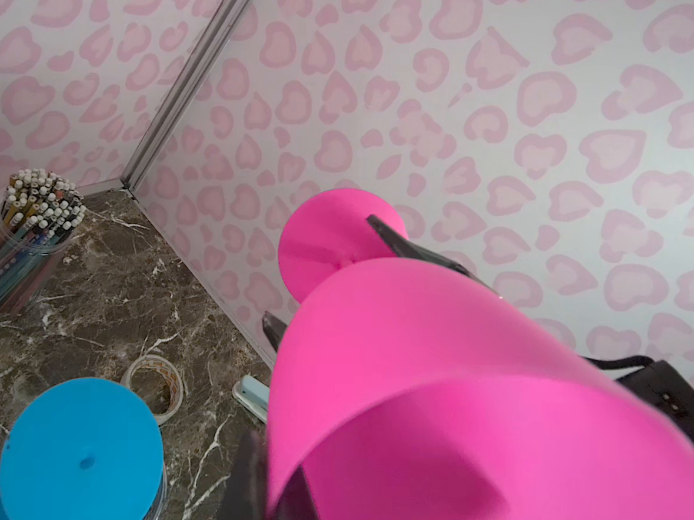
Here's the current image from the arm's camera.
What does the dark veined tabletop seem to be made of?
Marble or a marble-look material
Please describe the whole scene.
Bright pink, cup-like objects fill much of the view near dark gripper fingers. A dark veined surface on the left holds a round blue object, a roll of tape and a clear container full of thin sticks or pens with pale tips. Behind it are white walls covered in pink heart shapes, meeting at a corner with a grey trim.
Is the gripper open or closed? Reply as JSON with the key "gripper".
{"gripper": "open"}
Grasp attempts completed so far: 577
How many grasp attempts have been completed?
577 grasp attempts
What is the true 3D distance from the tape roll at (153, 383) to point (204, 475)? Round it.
approximately 14 centimetres
